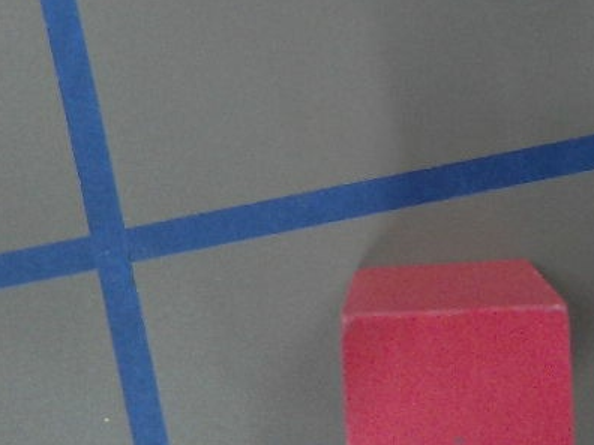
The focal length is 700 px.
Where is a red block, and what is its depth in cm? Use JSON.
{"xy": [455, 348], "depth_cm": 15.5}
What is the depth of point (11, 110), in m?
0.203
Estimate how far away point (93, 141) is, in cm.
20.3
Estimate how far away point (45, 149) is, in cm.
20.4
